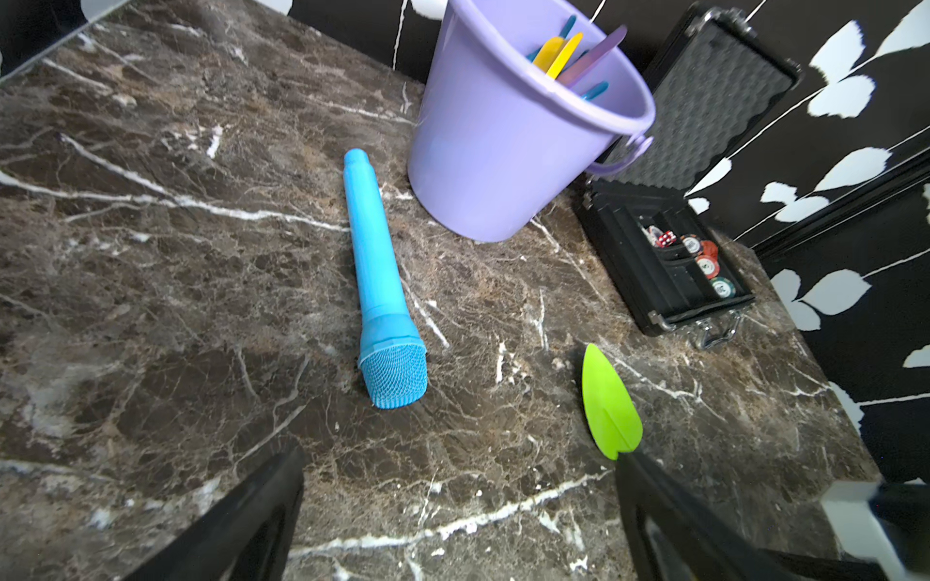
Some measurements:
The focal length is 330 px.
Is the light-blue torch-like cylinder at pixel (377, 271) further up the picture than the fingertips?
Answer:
Yes.
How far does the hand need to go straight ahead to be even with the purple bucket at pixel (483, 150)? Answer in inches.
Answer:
In the gripper's forward direction, the gap from the tips to the purple bucket at pixel (483, 150) measures 8 in.
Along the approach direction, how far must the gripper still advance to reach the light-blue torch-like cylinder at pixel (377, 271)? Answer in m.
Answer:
Looking down the gripper's axis, the fingertips are behind the light-blue torch-like cylinder at pixel (377, 271) by 0.17 m.
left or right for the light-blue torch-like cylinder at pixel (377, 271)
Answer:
Relative to my fingers, the light-blue torch-like cylinder at pixel (377, 271) is on my left.
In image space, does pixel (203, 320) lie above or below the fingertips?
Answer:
Pixel (203, 320) appears above the fingertips in the picture.
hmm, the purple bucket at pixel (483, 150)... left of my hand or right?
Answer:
Compared with the jaws, the purple bucket at pixel (483, 150) is off to the right.
